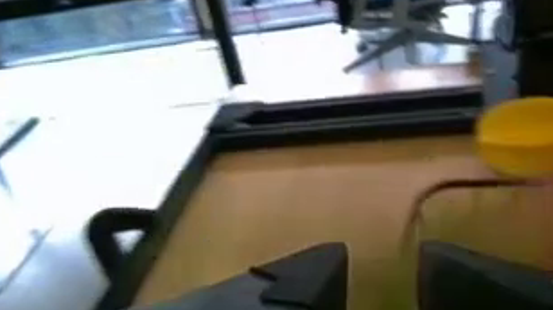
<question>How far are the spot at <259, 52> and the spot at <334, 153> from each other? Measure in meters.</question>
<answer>2.305 meters</answer>
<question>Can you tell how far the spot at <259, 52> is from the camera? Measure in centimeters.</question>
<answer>287.8 centimeters</answer>
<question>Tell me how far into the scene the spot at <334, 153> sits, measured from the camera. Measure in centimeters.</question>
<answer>63.2 centimeters</answer>
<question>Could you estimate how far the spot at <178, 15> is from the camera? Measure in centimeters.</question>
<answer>344.9 centimeters</answer>
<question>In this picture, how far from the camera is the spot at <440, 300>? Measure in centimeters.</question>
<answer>9.4 centimeters</answer>
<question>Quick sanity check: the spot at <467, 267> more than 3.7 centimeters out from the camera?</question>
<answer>yes</answer>
